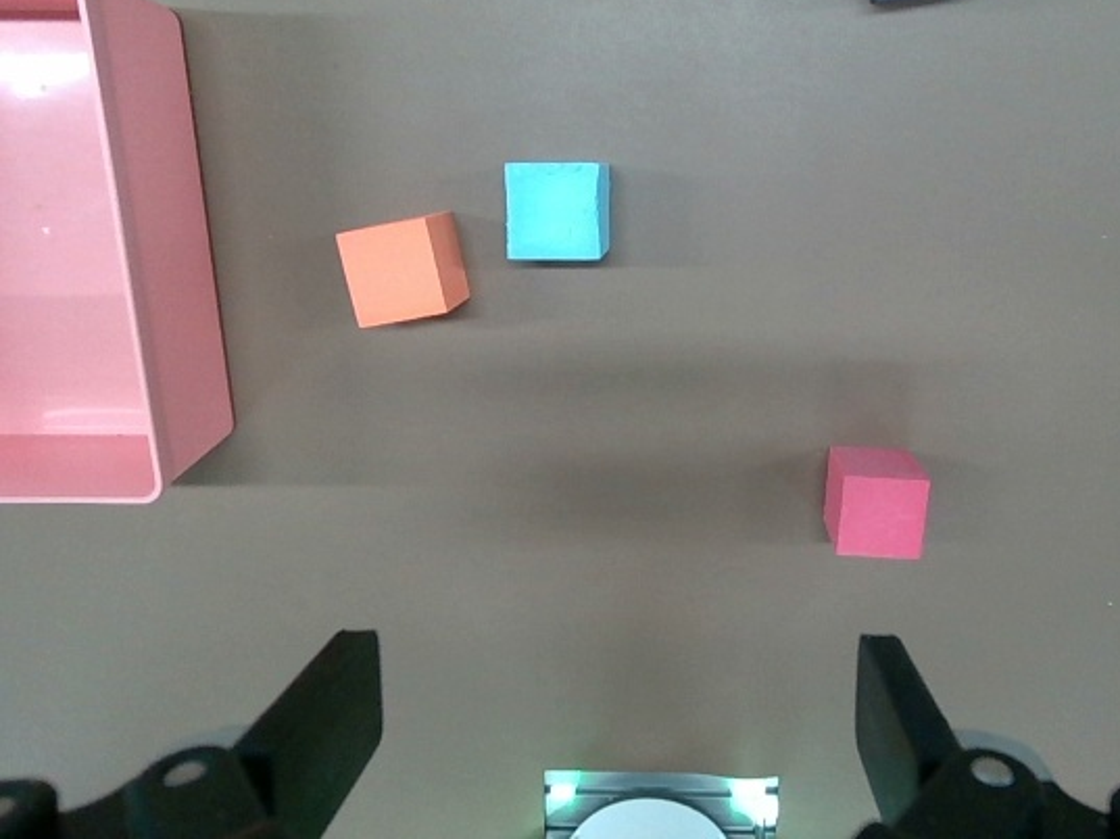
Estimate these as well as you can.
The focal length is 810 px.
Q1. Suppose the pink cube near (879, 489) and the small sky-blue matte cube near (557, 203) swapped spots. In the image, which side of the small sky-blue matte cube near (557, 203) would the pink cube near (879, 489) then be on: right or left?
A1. left

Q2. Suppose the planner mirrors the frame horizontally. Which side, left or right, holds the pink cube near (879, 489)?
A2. left

